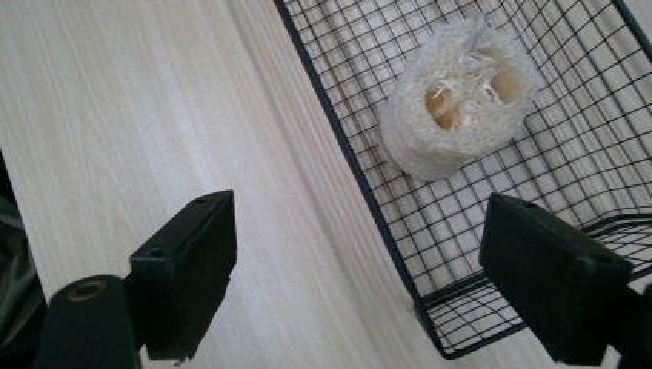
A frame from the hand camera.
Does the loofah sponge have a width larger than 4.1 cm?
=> Yes.
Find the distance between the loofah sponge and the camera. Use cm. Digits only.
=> 15.5
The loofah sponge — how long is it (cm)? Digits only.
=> 8.9
